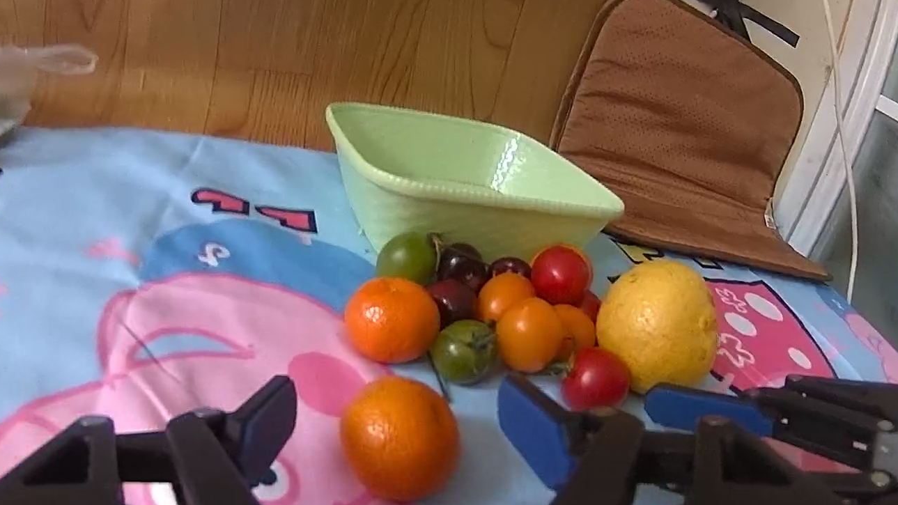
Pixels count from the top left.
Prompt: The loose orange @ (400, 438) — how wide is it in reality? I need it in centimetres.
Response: Approximately 4.0 cm.

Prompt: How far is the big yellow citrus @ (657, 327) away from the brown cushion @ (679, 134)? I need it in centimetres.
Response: Approximately 40.4 cm.

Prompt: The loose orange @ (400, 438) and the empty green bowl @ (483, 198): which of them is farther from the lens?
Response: The empty green bowl.

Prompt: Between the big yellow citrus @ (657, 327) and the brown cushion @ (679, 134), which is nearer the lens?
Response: The big yellow citrus.

